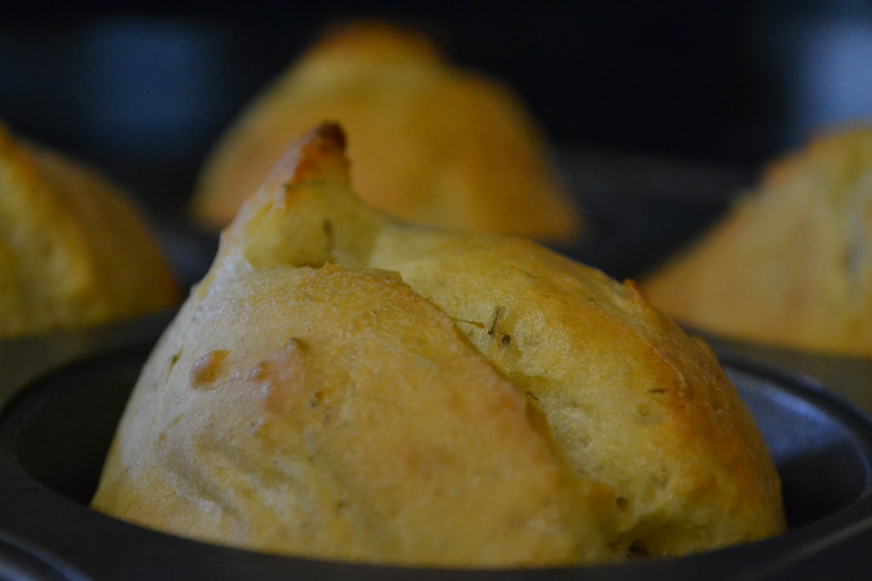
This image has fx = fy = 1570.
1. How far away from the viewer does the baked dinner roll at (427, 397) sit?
14.3 centimetres.
